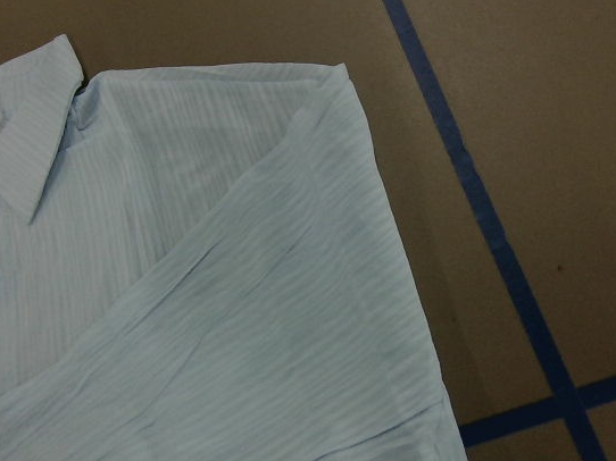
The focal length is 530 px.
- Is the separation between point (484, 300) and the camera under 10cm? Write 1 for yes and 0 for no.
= 0
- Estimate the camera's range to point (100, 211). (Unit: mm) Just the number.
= 329
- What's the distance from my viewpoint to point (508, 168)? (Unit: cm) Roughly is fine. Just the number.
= 26
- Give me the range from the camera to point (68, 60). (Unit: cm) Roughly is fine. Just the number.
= 35
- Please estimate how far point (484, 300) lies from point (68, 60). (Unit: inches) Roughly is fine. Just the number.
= 12
